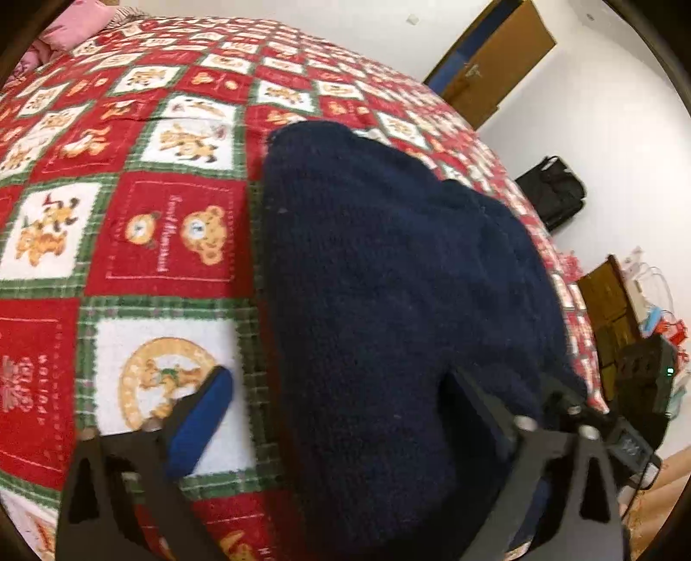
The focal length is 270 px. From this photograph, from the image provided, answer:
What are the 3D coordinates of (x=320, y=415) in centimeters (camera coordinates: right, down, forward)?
(-0.6, 3.9, 8.0)

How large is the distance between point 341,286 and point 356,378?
0.03 metres

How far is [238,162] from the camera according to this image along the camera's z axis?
17.7cm

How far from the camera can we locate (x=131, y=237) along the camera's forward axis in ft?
0.36

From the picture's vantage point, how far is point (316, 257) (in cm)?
10.0

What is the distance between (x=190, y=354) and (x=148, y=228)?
7.7cm

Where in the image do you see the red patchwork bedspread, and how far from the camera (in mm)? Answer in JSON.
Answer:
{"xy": [173, 225], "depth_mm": 127}

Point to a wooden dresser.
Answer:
(605, 298)

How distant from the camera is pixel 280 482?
96 mm

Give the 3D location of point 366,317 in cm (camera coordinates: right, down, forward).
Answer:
(1.0, 0.8, 9.4)

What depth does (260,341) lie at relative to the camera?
0.413 ft

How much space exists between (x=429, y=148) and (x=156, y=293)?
42.4cm

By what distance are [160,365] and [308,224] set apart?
3.56 inches

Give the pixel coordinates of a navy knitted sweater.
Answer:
(389, 281)

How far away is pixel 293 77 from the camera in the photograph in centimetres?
32.4

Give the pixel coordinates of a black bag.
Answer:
(557, 194)

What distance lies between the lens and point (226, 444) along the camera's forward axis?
0.308ft

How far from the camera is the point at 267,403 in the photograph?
0.11 meters

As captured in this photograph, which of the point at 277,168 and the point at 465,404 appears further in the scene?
the point at 277,168

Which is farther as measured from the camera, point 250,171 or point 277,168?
point 250,171

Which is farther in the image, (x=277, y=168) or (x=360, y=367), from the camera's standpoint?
(x=277, y=168)

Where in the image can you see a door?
[497, 52]
